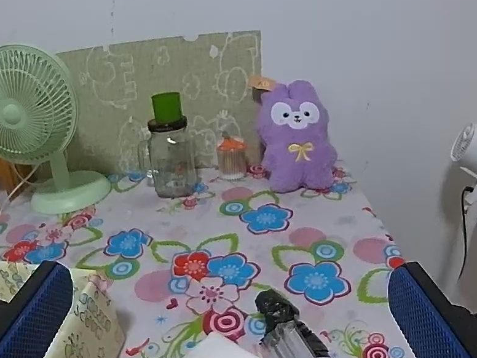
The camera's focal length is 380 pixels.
Input: Which direction of camera yaw, left or right, would take the green desk fan farther from the middle of the image?
Output: Right
Input: A horizontal scan of the image sees the green lid before the purple plush rabbit. At which edge, right or left, does the scan finish?
Output: Right
Input: If the green desk fan were shoved sideways into the purple plush rabbit, which side of the green desk fan would take the hit, right or left, as the camera sees it?
Output: Right
